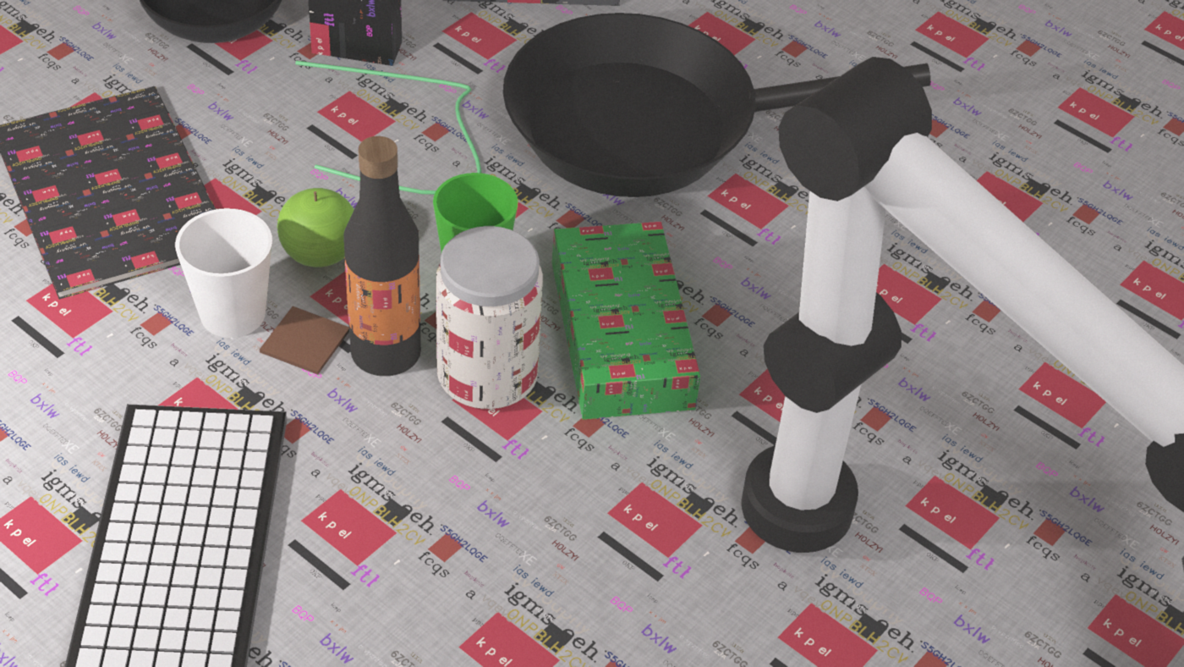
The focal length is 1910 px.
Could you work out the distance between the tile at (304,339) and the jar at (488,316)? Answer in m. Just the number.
0.21

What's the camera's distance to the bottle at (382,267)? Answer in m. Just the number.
1.51

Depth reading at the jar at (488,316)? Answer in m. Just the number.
1.50

